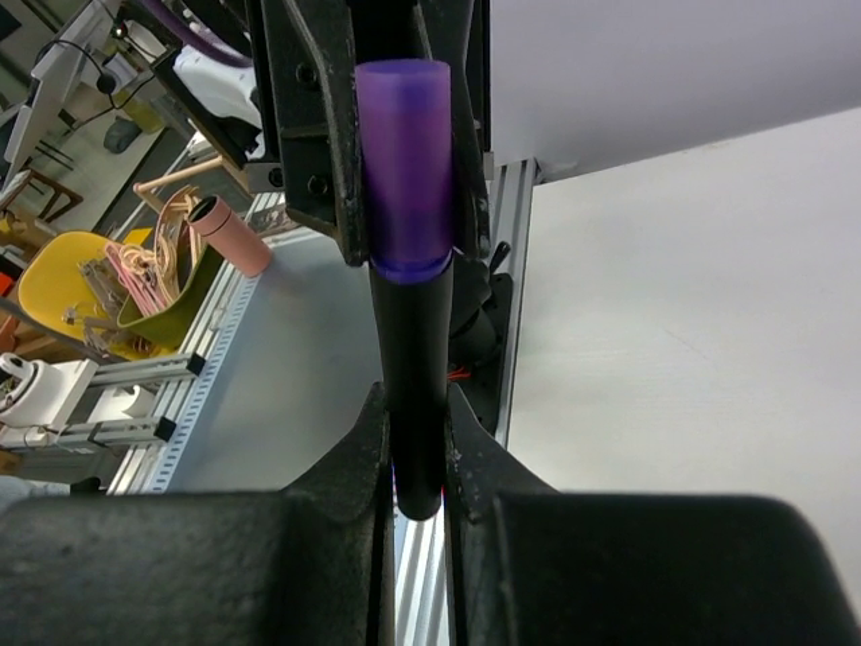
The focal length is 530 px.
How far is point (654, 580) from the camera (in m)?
0.031
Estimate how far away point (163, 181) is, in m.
2.066
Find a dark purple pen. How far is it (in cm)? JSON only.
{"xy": [401, 94], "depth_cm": 7.2}
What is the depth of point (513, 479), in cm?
8.3
